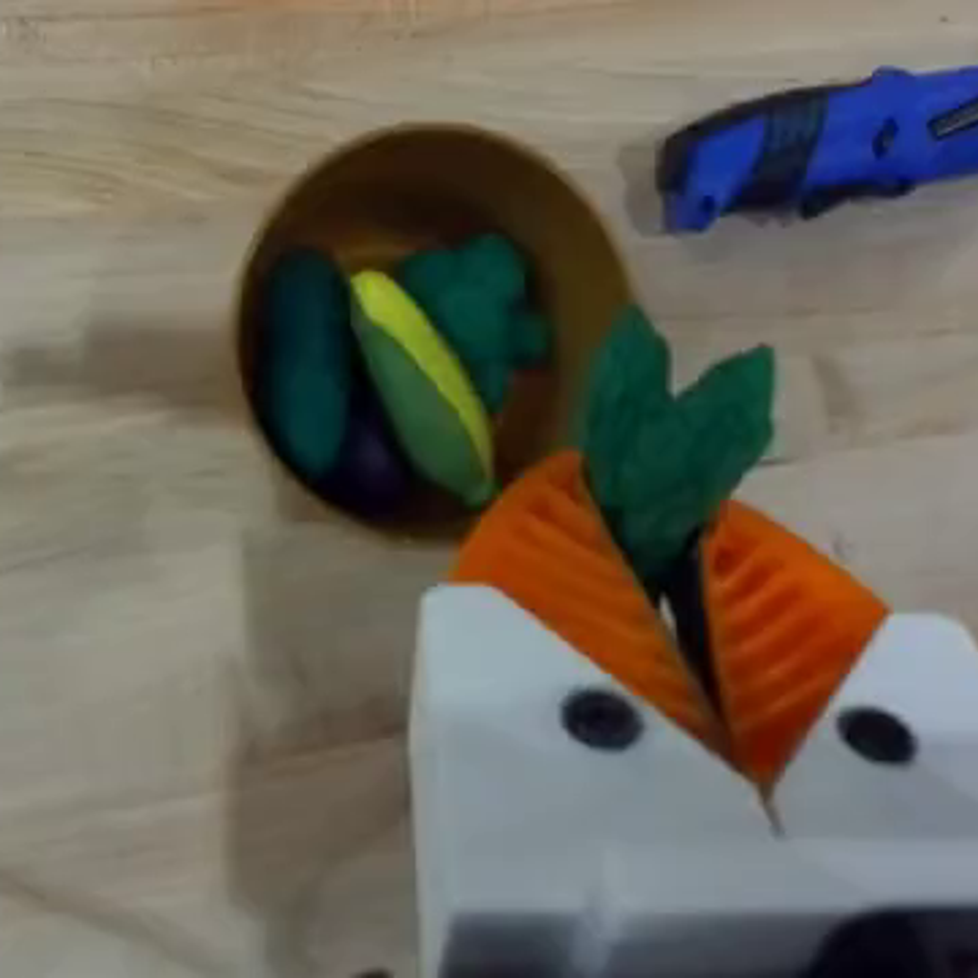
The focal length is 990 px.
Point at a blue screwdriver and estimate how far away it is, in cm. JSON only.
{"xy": [802, 150], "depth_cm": 44.5}
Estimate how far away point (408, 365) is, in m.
0.363
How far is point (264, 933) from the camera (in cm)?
42.3
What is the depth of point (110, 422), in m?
0.421
